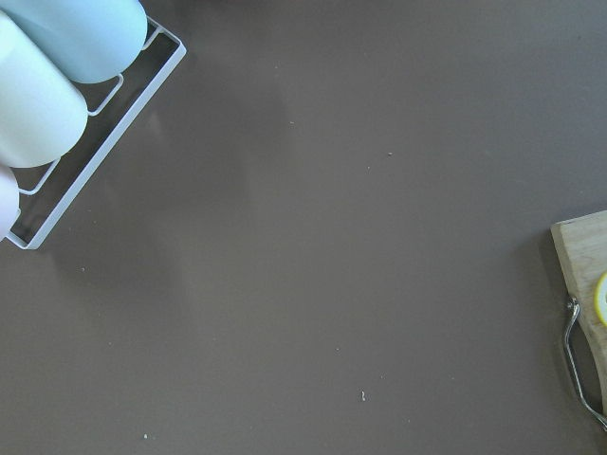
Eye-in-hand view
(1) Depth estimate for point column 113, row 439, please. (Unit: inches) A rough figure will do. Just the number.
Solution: 15
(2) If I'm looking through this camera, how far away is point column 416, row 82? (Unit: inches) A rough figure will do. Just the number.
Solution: 15
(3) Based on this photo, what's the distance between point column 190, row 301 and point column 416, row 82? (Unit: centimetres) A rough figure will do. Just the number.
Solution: 27
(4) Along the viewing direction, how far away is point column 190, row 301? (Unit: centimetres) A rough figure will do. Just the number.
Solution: 38
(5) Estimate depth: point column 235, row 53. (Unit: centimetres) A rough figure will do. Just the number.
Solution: 39
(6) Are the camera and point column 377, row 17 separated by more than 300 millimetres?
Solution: Yes
